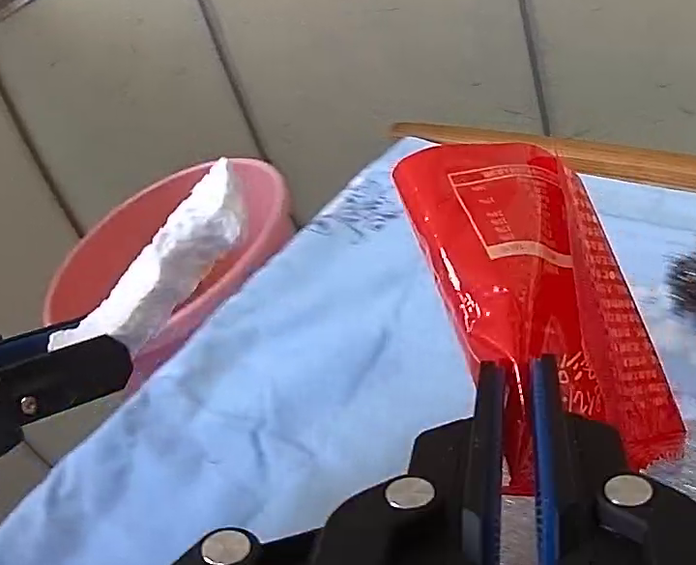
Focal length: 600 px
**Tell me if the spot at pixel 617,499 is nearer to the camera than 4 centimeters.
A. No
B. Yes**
A

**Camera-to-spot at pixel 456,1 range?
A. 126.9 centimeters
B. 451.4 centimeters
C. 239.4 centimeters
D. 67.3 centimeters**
D

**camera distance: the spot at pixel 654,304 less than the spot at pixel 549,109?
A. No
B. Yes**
B

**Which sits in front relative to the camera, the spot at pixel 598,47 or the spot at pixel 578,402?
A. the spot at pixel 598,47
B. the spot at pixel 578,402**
B

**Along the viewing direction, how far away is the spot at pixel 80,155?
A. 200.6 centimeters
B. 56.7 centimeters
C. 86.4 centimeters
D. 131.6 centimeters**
C

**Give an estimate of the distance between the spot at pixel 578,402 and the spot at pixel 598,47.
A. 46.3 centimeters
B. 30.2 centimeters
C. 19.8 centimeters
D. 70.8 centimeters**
D

